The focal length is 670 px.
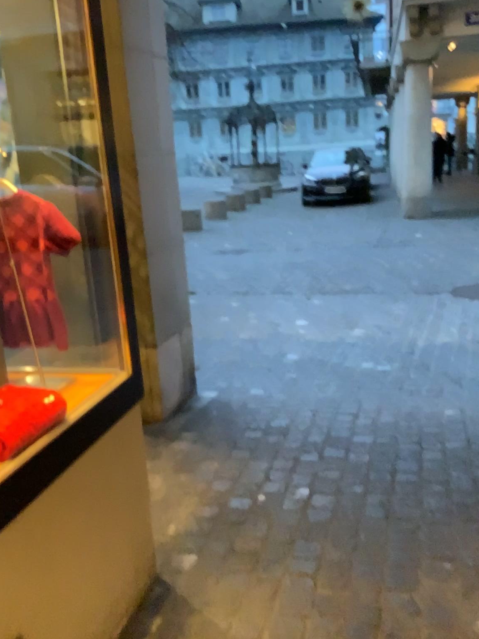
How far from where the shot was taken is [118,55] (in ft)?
9.67

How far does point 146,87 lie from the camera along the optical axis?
3.05m

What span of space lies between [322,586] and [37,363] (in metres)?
1.09

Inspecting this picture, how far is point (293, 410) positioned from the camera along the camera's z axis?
11.2 ft

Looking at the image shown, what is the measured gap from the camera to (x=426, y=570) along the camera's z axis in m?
2.04

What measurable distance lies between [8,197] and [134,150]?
1296 mm

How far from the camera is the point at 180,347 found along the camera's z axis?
11.7ft

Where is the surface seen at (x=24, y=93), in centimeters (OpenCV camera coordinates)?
(-99, -104, 314)

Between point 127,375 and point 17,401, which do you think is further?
point 127,375

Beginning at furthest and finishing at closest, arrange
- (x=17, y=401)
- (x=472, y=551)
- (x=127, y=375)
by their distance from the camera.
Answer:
(x=472, y=551) → (x=127, y=375) → (x=17, y=401)

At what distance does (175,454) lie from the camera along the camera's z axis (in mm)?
2991

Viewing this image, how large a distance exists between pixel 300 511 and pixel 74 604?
100 centimetres

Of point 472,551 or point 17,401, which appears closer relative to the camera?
point 17,401

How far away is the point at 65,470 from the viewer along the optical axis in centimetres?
159

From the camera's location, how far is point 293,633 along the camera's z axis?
1.82 m

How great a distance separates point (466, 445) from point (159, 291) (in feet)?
5.78

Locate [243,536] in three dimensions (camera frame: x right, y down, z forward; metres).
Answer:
(0.02, 0.75, 2.30)

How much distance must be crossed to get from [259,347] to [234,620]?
2.78m

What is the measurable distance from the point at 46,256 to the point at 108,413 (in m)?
0.50

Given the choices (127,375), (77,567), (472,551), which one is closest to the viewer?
(77,567)

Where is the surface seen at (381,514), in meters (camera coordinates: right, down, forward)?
(0.51, 0.70, 2.37)

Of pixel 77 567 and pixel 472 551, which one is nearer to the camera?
pixel 77 567

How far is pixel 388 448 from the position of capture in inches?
115
